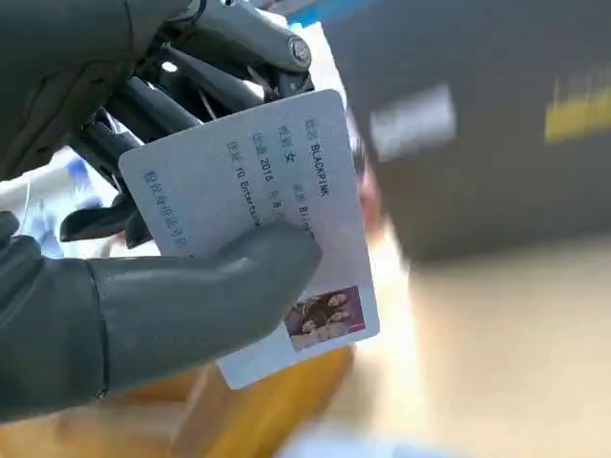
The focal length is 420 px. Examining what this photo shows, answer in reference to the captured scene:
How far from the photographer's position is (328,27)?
319 millimetres

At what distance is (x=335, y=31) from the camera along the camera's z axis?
0.32 m

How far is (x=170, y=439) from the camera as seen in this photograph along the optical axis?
154 millimetres

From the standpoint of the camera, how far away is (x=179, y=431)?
15.3 centimetres
